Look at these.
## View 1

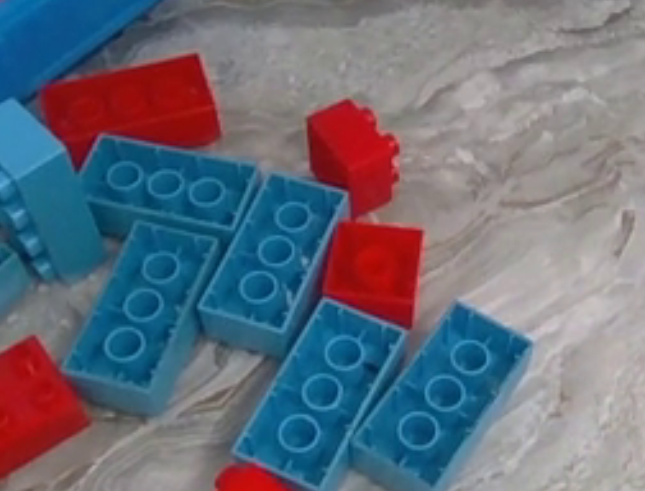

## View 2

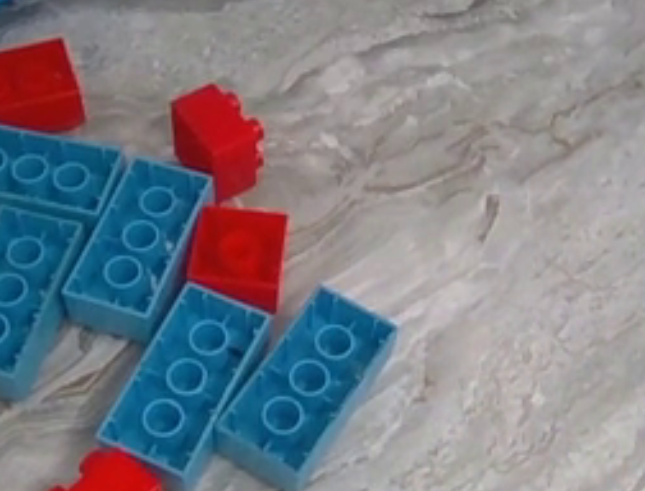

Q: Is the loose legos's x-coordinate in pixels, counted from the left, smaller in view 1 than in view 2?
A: no
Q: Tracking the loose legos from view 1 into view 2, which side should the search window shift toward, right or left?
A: left
